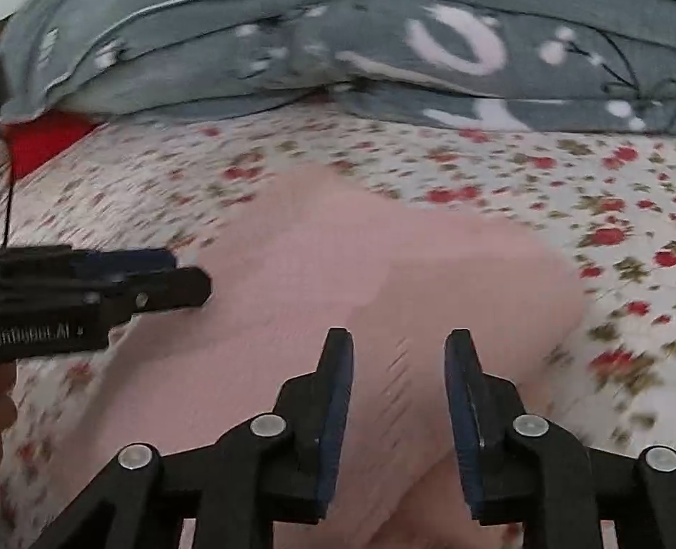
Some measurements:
Operator: Of the spot at pixel (125, 68) and the spot at pixel (379, 275), is the latter farther from the camera?
[A] Yes [B] No
Robot: B
Operator: Distance of the spot at pixel (249, 182) from the lens?
[A] 21.7 centimeters [B] 42.9 centimeters [C] 15.5 centimeters [D] 30.5 centimeters
Robot: B
Operator: The spot at pixel (668, 16) vs the spot at pixel (80, 81): is the first one farther from the camera?
[A] Yes [B] No
Robot: B
